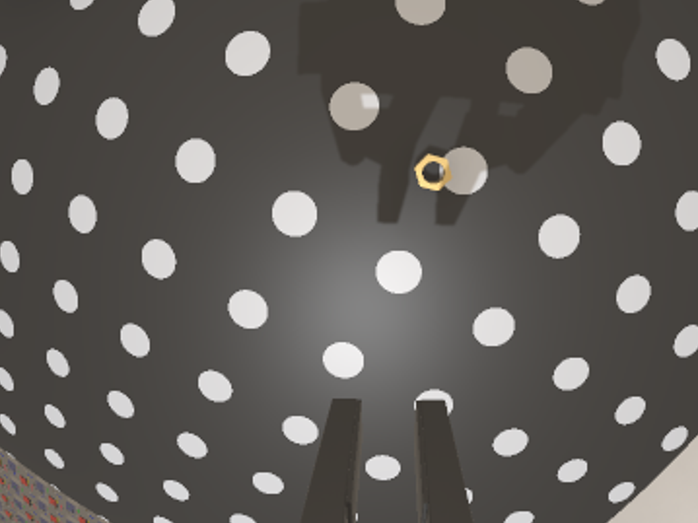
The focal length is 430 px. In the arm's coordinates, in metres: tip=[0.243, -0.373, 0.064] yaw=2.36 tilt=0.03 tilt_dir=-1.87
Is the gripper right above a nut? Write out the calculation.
Nut: at (444, 177)
Spot straight below the gripper: (393, 297)
Gap right in the picture ≈ 0.019 m
Gap up in the picture ≈ 0.052 m
Picture right, in the arm's axes = (cos(yaw), sin(yaw)) = (cos(2.36), sin(2.36)) = (-0.710, 0.704)
Picture up, in the arm's axes = (-sin(yaw), cos(yaw)) = (-0.704, -0.710)
Move = gap right · picture right + gap up · picture up = 0.019 · (-0.710, 0.704) + 0.052 · (-0.704, -0.710) = (-0.050, -0.024) m
Target = tip + move = (0.243, -0.373) + (-0.050, -0.024) = (0.193, -0.397) m
Length of the move = √((-0.050)² + (-0.024)²) = 0.055 m
Lined up (within 0.02 m)? 0.055 ≥ 0.02, so no
